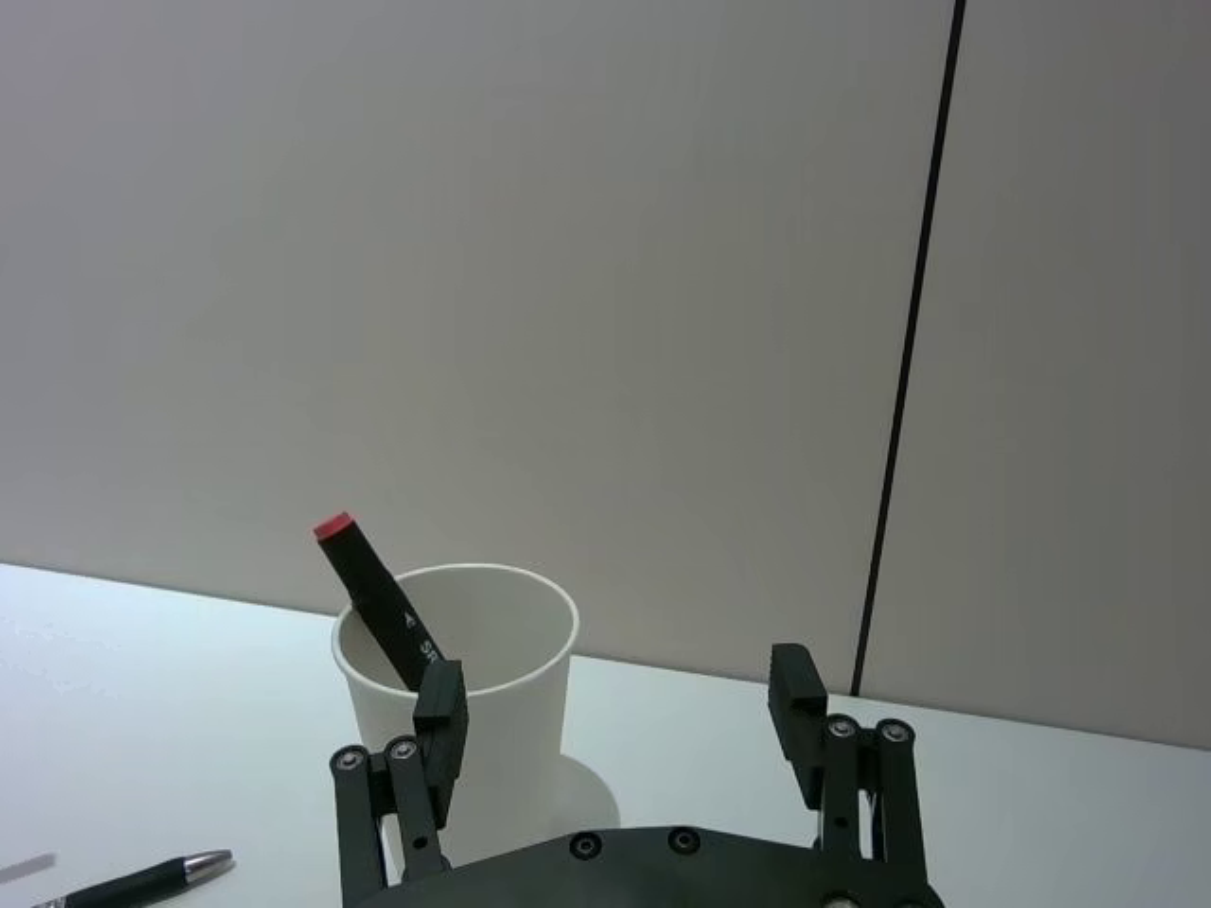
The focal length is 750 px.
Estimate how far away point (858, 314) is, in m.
0.343
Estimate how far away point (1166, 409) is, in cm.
32.5
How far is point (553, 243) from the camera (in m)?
0.367
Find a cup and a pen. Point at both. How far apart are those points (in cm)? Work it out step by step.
Cup: pixel (502, 619), depth ≈ 31.4 cm
Pen: pixel (385, 606), depth ≈ 28.1 cm
Offset across the image ≈ 4.2 cm
Depth offset = 31.4 - 28.1 = 3.3 cm
Straight-line distance = √(offset across the image² + depth offset²) = √(4.2² + 3.3²) = 5.3 cm
